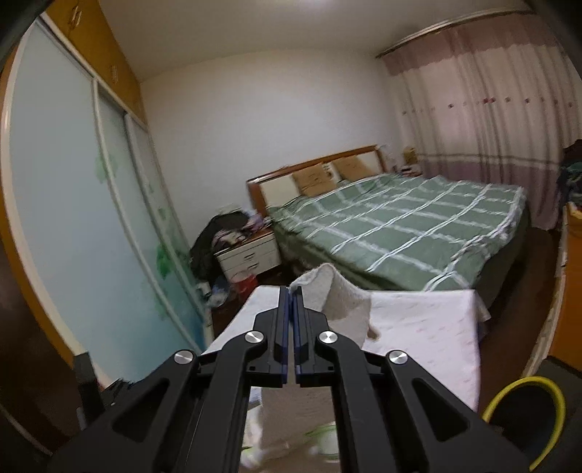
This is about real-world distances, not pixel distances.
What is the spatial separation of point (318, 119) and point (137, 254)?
2.617 metres

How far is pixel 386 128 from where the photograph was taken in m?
2.983

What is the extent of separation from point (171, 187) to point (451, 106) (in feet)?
12.125

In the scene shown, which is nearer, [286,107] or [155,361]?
[155,361]

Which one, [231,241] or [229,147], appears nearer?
[231,241]

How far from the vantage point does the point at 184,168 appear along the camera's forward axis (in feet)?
7.325

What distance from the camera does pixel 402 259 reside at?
0.981 metres

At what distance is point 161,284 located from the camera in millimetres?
1206

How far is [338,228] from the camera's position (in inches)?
63.68

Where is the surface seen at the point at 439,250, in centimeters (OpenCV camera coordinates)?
(73.3, 5.8, 90.6)

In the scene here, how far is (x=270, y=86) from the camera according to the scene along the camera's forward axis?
2328 mm

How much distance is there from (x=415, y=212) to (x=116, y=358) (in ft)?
6.041

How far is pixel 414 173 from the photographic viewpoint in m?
2.961

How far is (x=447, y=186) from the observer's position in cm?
174.3

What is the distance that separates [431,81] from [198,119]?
3.138 meters

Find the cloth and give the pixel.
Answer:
(338, 302)

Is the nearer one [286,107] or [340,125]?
[286,107]

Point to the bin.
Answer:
(524,411)

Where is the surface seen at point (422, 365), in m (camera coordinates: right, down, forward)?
(0.258, 0.244, 0.323)
